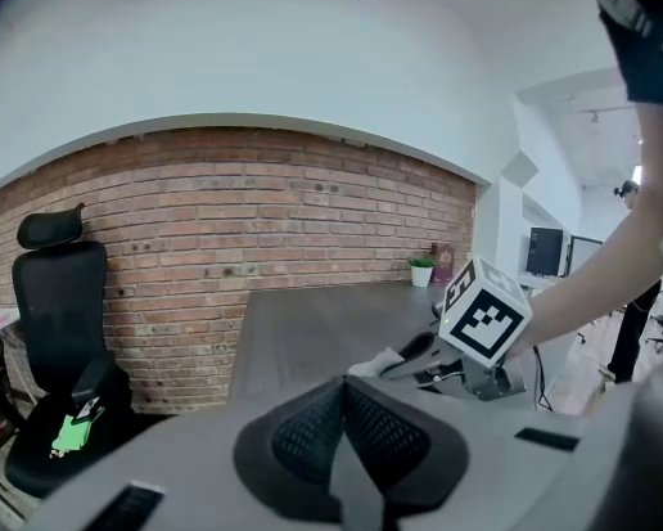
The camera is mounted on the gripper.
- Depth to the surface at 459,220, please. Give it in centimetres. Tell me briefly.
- Close to 113.3 cm.
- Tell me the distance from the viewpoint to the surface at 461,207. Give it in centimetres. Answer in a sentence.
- That's 112.5 cm.
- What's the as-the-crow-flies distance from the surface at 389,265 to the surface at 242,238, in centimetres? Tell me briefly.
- ~72.4 cm
